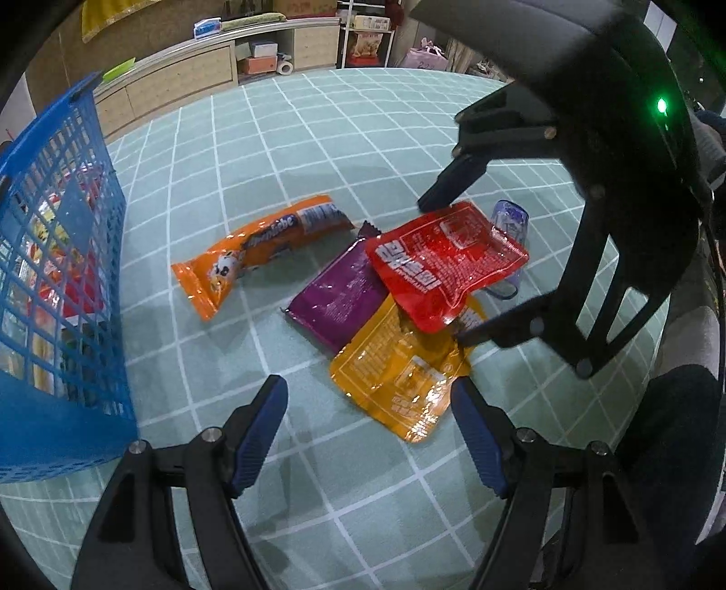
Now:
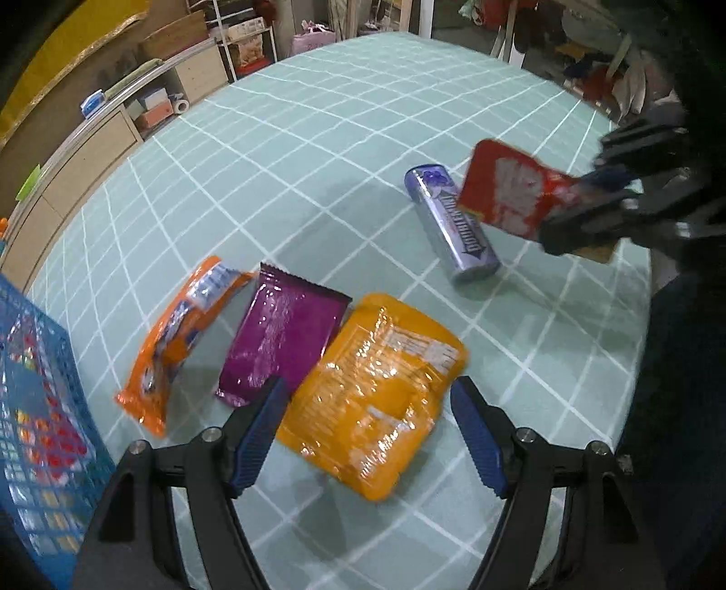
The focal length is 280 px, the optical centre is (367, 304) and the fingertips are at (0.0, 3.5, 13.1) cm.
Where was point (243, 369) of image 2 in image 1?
[324, 298]
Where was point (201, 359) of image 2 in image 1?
[270, 274]
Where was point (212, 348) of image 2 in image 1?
[285, 270]
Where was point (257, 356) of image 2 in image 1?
[343, 291]
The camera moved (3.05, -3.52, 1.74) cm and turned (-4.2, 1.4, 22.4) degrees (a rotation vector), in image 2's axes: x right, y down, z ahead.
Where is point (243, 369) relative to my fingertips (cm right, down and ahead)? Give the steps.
In image 1: (324, 298)
Lens distortion: too large to triangulate
Depth ~ 11.9 cm
Right of the camera ~ -5.8 cm
Down from the camera ~ 3.0 cm
Offset = (right, down, depth) - fingertips = (-5.8, 3.0, 11.9) - (0.0, 3.5, 13.1) = (-5.8, -0.5, -1.2) cm
Between the fingers? no
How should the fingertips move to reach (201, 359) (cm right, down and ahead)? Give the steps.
In image 1: (270, 274)
Lens distortion: too large to triangulate
Depth ~ 12.8 cm
Right of the camera ~ -8.9 cm
Down from the camera ~ 2.9 cm
Offset = (right, down, depth) - fingertips = (-8.9, 2.9, 12.8) - (0.0, 3.5, 13.1) = (-8.9, -0.6, -0.3) cm
Between the fingers? no
